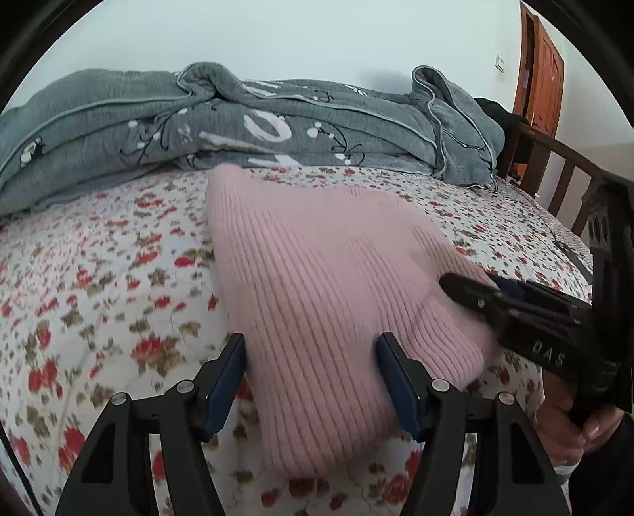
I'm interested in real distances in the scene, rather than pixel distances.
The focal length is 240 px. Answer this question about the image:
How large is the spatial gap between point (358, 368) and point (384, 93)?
92.9 centimetres

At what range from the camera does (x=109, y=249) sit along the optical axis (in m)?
0.195

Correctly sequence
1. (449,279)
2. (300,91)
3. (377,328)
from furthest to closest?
(300,91)
(449,279)
(377,328)

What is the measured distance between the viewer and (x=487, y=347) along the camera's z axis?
11.7cm

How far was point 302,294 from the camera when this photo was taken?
0.116m

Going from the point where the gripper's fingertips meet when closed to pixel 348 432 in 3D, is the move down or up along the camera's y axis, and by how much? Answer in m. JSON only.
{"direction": "down", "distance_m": 0.028}

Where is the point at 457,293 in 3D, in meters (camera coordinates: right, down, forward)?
(0.097, 0.012, 0.142)

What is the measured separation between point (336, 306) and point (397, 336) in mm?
37

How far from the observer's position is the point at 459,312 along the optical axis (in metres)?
0.135

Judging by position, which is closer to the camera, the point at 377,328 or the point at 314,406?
the point at 314,406

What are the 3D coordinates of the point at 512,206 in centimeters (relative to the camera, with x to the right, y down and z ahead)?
(62.1, -21.4, 54.1)

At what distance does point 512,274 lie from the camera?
0.221m

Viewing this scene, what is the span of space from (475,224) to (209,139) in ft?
1.604

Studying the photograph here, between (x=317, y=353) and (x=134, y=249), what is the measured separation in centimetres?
22.2

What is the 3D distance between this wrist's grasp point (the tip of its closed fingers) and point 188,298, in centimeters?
9.7

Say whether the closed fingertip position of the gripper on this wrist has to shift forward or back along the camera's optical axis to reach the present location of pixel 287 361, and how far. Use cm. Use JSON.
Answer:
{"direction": "back", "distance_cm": 3.3}

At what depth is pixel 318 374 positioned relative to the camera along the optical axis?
0.095m

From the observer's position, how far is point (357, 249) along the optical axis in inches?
6.10

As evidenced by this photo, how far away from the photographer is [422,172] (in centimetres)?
55.5

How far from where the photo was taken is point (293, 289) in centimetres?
11.8

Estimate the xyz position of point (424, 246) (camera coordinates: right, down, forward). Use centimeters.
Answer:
(8.7, -2.3, 17.6)

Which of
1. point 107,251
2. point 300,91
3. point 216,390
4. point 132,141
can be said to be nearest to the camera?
point 216,390

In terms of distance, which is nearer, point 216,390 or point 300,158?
point 216,390

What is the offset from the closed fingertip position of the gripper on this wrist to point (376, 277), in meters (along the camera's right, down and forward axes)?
(0.037, -0.034, 0.007)

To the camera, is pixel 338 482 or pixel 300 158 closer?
pixel 338 482

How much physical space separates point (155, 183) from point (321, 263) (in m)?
0.393

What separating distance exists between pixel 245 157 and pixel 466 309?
42.8 centimetres
